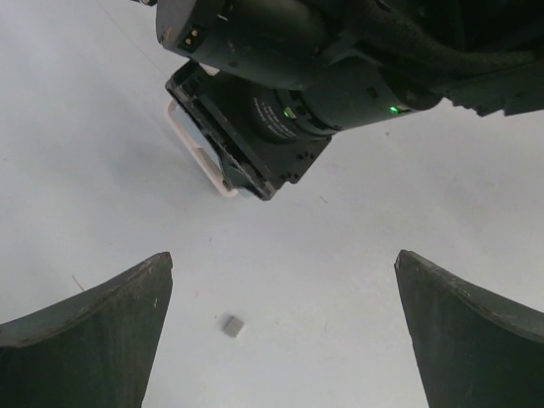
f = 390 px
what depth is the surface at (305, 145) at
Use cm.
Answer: ~24.5 cm
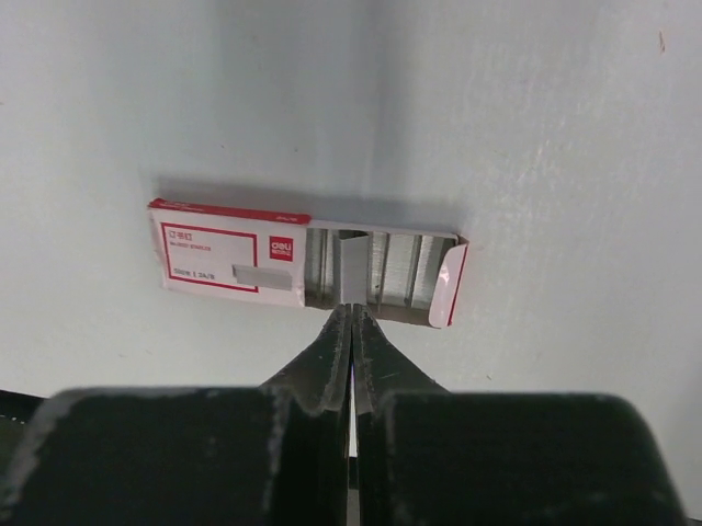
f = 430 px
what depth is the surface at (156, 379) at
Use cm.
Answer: ~22.9 cm
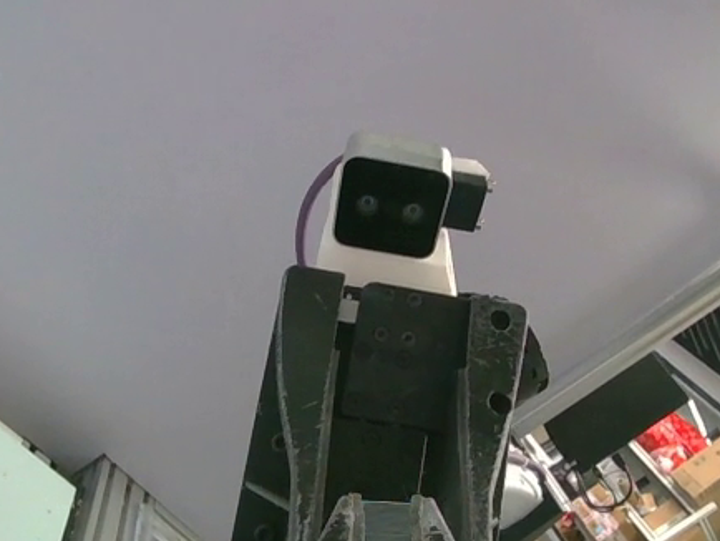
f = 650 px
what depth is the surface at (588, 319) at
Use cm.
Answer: ~91.6 cm
